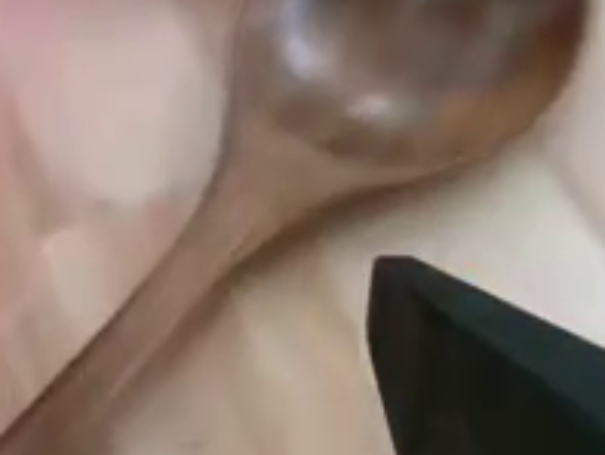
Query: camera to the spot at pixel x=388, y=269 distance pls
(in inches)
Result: roughly 4.3 inches
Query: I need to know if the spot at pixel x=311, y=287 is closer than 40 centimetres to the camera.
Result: yes
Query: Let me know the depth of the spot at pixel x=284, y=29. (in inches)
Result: roughly 7.1 inches
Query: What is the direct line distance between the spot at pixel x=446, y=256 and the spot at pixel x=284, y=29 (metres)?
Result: roughly 0.048 metres
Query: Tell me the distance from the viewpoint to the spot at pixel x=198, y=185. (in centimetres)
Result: roughly 18.2 centimetres
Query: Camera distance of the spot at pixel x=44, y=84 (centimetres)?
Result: roughly 19.4 centimetres
